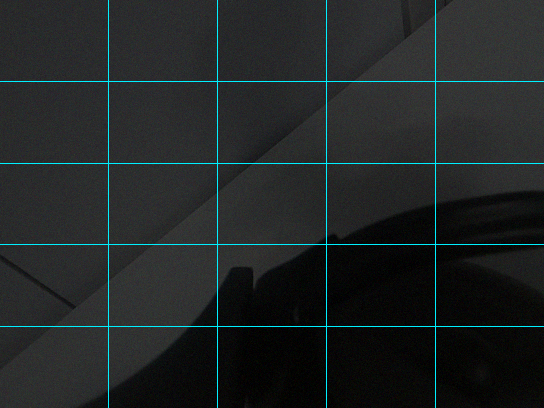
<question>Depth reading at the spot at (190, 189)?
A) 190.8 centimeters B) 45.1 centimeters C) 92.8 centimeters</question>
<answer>B)</answer>
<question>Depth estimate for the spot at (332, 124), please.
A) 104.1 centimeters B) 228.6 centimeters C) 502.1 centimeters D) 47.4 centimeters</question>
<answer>D)</answer>
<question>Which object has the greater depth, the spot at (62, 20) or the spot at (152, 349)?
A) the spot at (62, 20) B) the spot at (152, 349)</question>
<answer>B)</answer>
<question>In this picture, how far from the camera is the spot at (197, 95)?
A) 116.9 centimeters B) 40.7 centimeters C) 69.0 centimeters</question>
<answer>B)</answer>
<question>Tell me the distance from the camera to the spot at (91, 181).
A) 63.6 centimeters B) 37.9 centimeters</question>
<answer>B)</answer>
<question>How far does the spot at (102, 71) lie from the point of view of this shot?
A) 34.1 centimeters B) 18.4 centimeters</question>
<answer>A)</answer>
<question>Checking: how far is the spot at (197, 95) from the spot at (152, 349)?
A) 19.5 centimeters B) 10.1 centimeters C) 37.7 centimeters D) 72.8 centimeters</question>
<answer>A)</answer>
